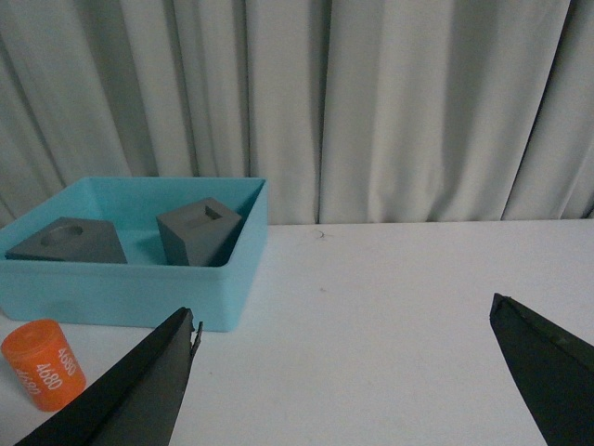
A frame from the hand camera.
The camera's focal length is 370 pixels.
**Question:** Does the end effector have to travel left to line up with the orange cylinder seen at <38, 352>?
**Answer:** Yes.

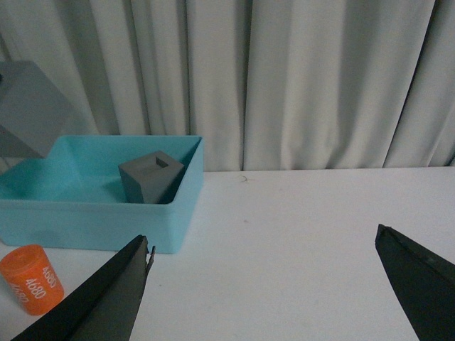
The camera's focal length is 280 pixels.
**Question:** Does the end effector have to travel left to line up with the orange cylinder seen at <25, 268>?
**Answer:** Yes.

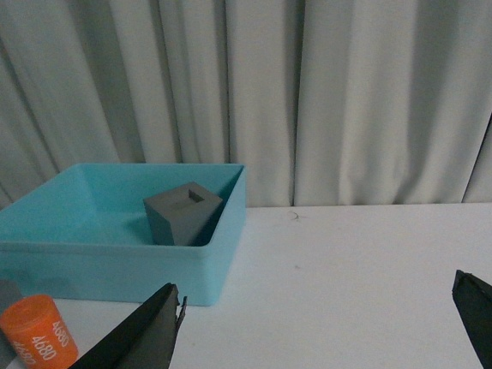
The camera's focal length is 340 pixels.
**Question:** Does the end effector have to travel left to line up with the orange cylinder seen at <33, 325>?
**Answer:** Yes.

